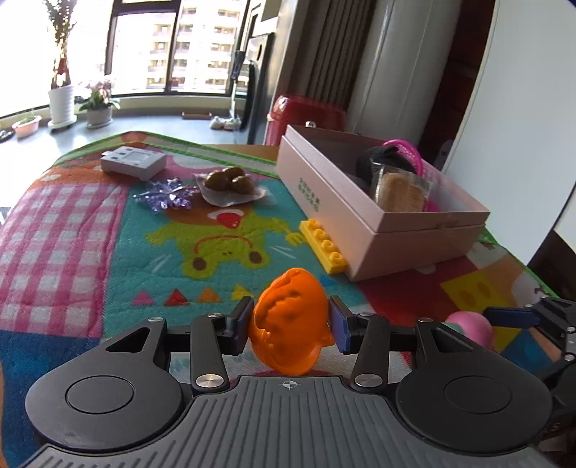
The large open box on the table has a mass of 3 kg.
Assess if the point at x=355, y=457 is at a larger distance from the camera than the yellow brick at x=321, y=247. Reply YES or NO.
NO
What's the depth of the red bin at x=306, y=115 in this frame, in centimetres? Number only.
79.1
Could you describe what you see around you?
I see a table covered with a brightly patterned cloth, with a large open box holding several items and a few small objects scattered nearby. An orange object is between the black gripper fingers in front of me, and part of another dark gripper shows at the right. Behind the table are a window, potted plants and a curtain.
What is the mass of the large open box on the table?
The large open box has a mass of 3 kg.
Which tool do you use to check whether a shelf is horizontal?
A spirit level
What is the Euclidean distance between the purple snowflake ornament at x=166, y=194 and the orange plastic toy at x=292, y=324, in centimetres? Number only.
20.0
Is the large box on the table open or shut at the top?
Open at the top
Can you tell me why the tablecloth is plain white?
It isn't; it's multicoloured and patterned
